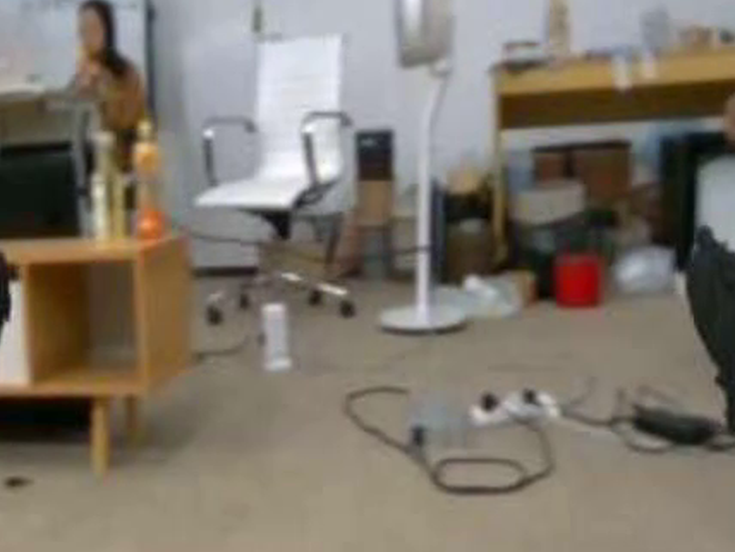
the point at (287,533) camera range: 1.52 meters
the point at (591,494) camera distance: 1.65 meters
the point at (400,484) depth value: 1.73 meters
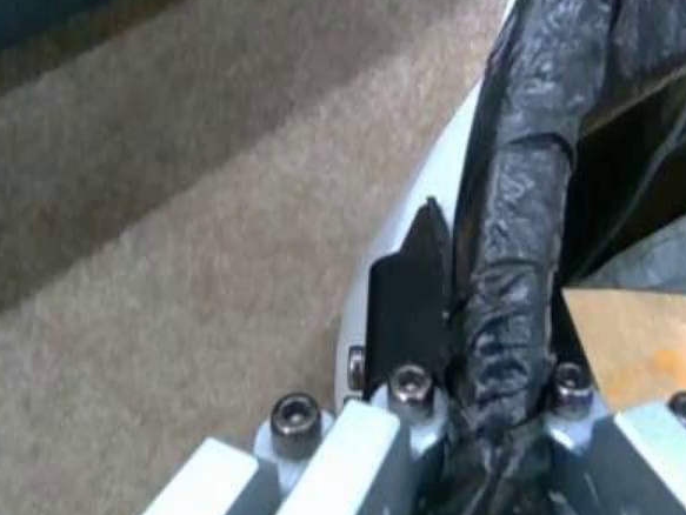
the point at (467,443) camera range: 0.10 meters
the point at (57,355) camera distance: 0.39 meters
the point at (403,281) depth value: 0.12 meters
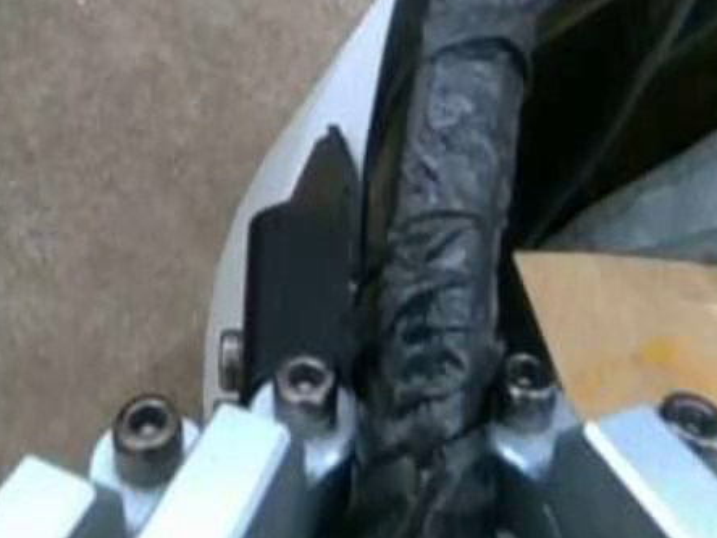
the point at (677,508) camera range: 0.08 meters
the point at (438,288) camera distance: 0.10 meters
the point at (23,516) depth value: 0.08 meters
